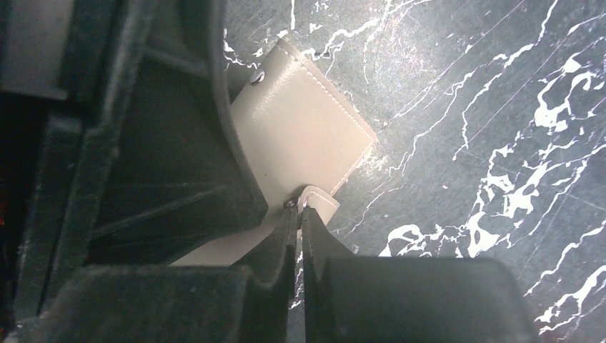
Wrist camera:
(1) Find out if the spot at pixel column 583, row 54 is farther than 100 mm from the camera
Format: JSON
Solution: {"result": true}
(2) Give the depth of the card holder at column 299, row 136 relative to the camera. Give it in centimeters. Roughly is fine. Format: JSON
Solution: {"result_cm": 12}
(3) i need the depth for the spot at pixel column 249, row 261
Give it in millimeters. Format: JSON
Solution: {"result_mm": 83}
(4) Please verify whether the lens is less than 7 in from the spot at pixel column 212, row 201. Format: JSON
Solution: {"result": true}
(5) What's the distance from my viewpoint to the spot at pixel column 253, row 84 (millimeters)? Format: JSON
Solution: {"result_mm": 106}
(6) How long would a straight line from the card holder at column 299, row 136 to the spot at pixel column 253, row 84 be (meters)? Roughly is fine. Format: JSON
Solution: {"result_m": 0.03}
